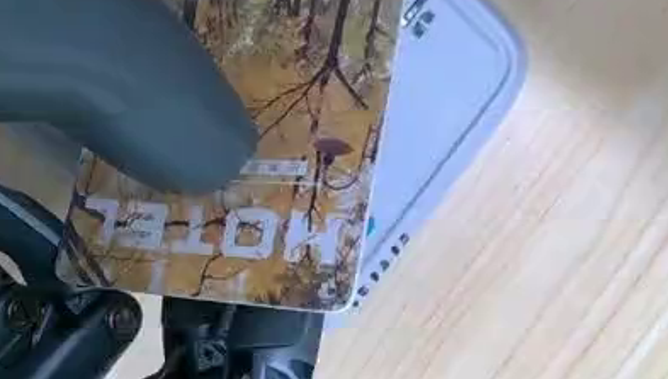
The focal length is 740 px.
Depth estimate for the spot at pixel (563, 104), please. about 20.9cm
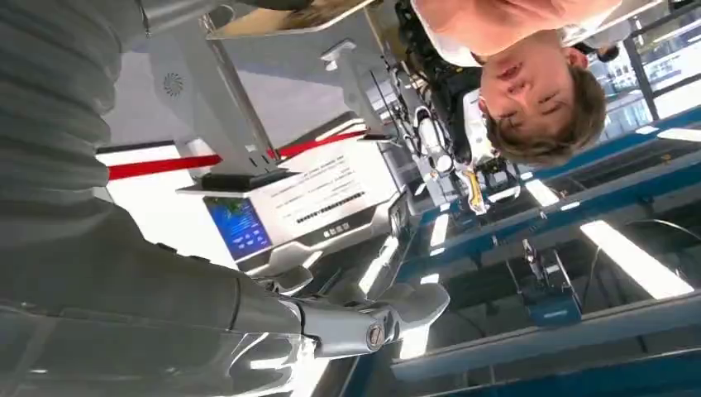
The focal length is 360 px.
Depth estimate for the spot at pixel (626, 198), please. about 347.5cm
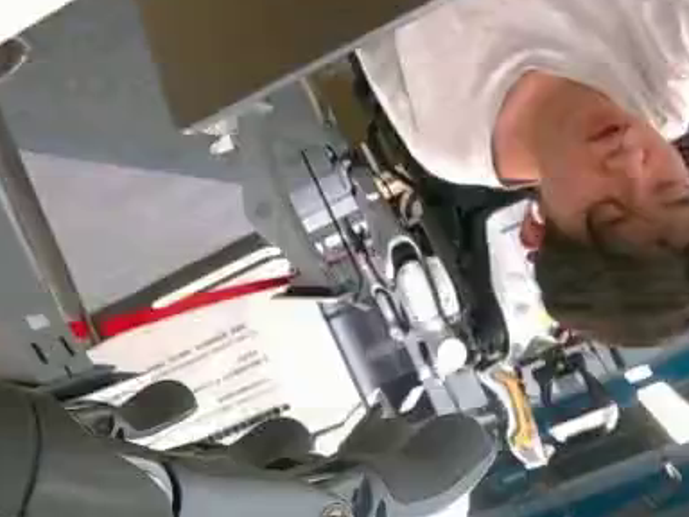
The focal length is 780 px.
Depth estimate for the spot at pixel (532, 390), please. about 215.2cm
